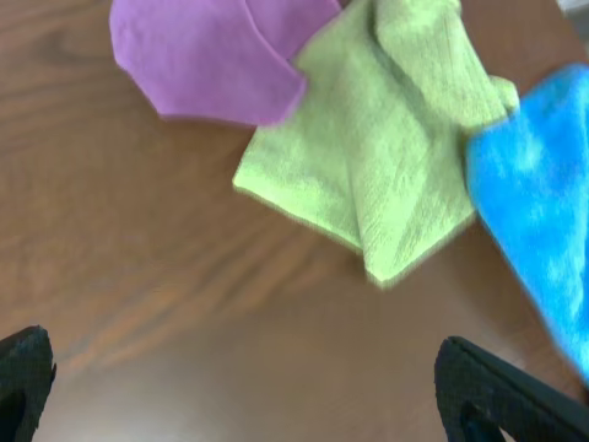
Question: The blue cloth at 558,209 stays put; if you carried the lime-green cloth at 381,136 there, would you move it right or left across the image?
1: right
2: left
Answer: 1

Question: Judging by the image, which way, down or up, should the blue cloth at 558,209 go to reach the lime-green cloth at 381,136?
1: down
2: up
Answer: 2

